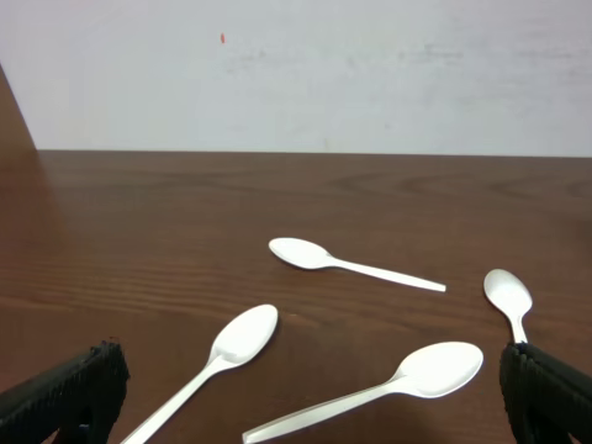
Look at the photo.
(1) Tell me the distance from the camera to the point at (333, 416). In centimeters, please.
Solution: About 25.4 cm
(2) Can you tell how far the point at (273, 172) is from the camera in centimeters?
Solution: About 57.1 cm
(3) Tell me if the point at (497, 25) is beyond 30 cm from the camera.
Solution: Yes
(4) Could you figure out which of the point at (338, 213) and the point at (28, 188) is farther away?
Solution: The point at (28, 188)
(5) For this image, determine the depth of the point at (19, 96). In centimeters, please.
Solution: About 63.8 cm
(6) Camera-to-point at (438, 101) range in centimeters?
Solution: About 54.2 cm
